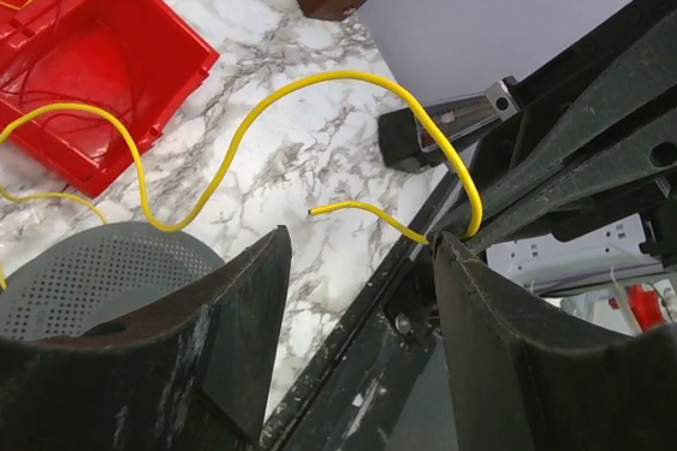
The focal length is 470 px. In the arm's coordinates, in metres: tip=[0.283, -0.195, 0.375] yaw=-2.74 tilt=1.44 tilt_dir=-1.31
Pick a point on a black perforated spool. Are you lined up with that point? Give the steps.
Black perforated spool: at (108, 269)
Spot straight below the gripper: (37, 358)
Offset right in the picture ≈ 0.012 m
Offset up in the picture ≈ 0.059 m
Picture right, in the arm's axes = (cos(yaw), sin(yaw)) = (cos(-2.74), sin(-2.74)) = (-0.920, -0.391)
Picture up, in the arm's axes = (-sin(yaw), cos(yaw)) = (0.391, -0.920)
Move = offset right · picture right + offset up · picture up = 0.012 · (-0.920, -0.391) + 0.059 · (0.391, -0.920) = (0.012, -0.059) m
Goal = tip + move = (0.283, -0.195) + (0.012, -0.059) = (0.295, -0.254) m
Length of the move = √(0.012² + (-0.059)²) = 0.060 m
Lined up (within 0.02 m)? 0.060 ≥ 0.02, so no
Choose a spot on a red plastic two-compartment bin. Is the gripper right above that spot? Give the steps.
Red plastic two-compartment bin: at (98, 41)
Spot straight below the gripper: (37, 358)
Offset right in the picture ≈ -0.043 m, ignoring height (the point only appears right of the landing spot because of the viewpoint)
Offset up in the picture ≈ 0.293 m
Picture right, in the arm's axes = (cos(yaw), sin(yaw)) = (cos(-2.74), sin(-2.74)) = (-0.920, -0.391)
Picture up, in the arm's axes = (-sin(yaw), cos(yaw)) = (0.391, -0.920)
Move = offset right · picture right + offset up · picture up = -0.043 · (-0.920, -0.391) + 0.293 · (0.391, -0.920) = (0.154, -0.253) m
Goal = tip + move = (0.283, -0.195) + (0.154, -0.253) = (0.437, -0.448) m
Length of the move = √(0.154² + (-0.253)²) = 0.296 m
Lined up (within 0.02 m)? 0.296 ≥ 0.02, so no
